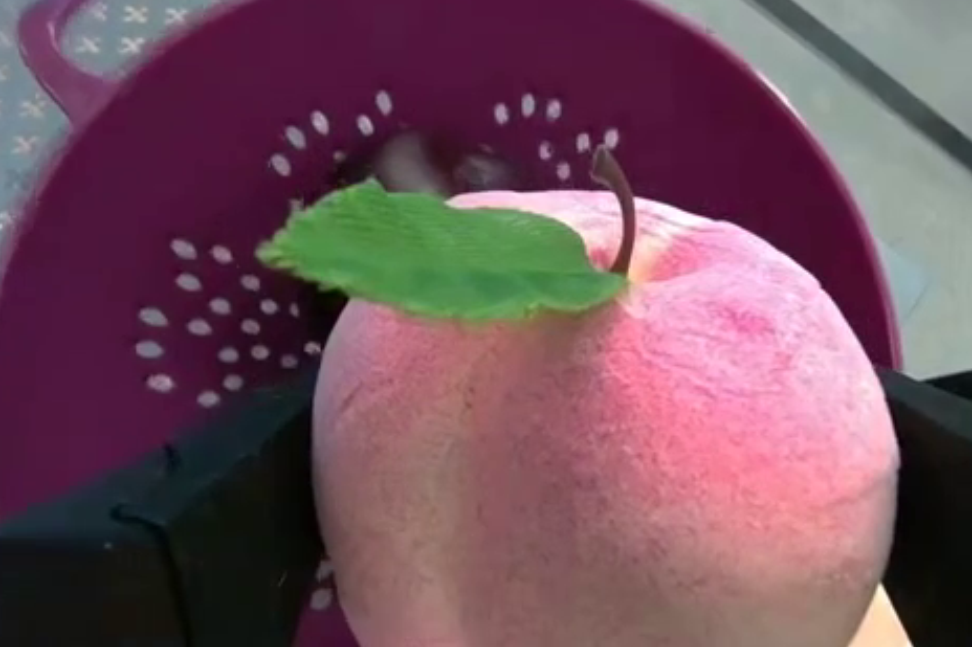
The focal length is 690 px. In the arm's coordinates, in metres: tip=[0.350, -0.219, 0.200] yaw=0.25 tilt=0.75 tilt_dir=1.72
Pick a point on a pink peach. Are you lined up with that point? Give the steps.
Pink peach: at (600, 447)
Where the gripper would land if lowered vertically: (601, 388)
Error right in the picture: about -0.007 m
Error up in the picture: about -0.014 m
Picture right, in the arm's axes = (cos(yaw), sin(yaw)) = (cos(0.25), sin(0.25)) = (0.969, 0.247)
Picture up, in the arm's axes = (-sin(yaw), cos(yaw)) = (-0.247, 0.969)
Move = error right * picture right + error up * picture up = -0.007 * (0.969, 0.247) + (-0.014) * (-0.247, 0.969) = (-0.003, -0.015) m
New position = tip + move = (0.350, -0.219) + (-0.003, -0.015) = (0.347, -0.234) m
Length of the move = sqrt((-0.003)^2 + (-0.015)^2) = 0.015 m
Lined up (within 0.02 m)? 0.015 < 0.02, so yes
